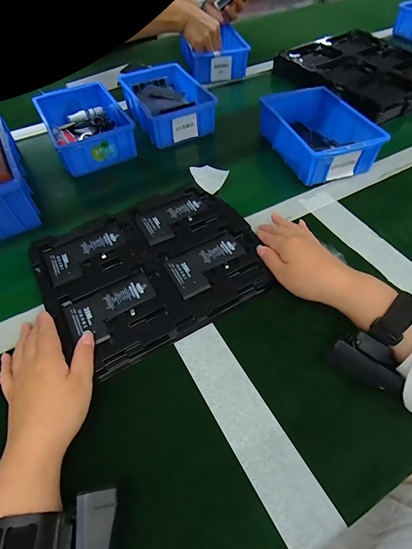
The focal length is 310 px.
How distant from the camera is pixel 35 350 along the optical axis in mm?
308

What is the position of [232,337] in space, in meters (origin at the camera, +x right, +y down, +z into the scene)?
(0.030, 0.071, 0.349)

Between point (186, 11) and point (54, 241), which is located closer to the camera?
point (54, 241)

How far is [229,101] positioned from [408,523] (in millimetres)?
837

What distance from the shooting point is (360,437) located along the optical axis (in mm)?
287

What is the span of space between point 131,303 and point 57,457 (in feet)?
0.54

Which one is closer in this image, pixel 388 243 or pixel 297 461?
pixel 297 461

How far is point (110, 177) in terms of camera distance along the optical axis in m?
0.59

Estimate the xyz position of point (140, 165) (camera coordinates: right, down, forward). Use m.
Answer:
(-0.127, -0.211, 0.600)

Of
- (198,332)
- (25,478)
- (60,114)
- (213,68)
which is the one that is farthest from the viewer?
(213,68)

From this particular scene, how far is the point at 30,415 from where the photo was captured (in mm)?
261

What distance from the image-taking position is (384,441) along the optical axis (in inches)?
11.30

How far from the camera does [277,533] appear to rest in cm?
25.2

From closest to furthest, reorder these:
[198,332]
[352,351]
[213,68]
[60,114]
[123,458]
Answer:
1. [123,458]
2. [352,351]
3. [198,332]
4. [60,114]
5. [213,68]

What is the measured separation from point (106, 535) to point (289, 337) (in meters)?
0.23

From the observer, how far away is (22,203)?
0.43 metres

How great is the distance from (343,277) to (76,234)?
349mm

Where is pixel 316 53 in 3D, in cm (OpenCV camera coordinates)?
(27.3, -54.5, 76.1)

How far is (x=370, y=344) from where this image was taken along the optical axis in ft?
0.97

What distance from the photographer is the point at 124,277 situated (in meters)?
0.38

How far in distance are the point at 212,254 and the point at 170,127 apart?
29.9cm

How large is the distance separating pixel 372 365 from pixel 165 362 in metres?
0.20

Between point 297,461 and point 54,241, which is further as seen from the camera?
point 54,241
